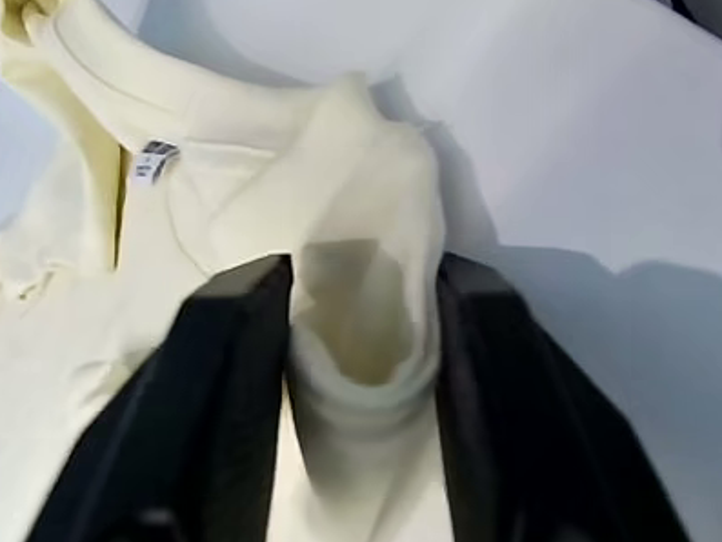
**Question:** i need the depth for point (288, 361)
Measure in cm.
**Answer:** 8.4 cm.

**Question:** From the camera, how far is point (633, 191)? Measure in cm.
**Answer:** 8.1 cm.

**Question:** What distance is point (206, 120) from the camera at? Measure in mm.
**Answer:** 153 mm.

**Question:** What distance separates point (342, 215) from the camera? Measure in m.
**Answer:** 0.106 m.

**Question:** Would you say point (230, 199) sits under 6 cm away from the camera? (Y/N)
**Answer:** N.

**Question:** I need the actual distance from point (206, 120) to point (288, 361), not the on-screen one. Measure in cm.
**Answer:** 9.4 cm.

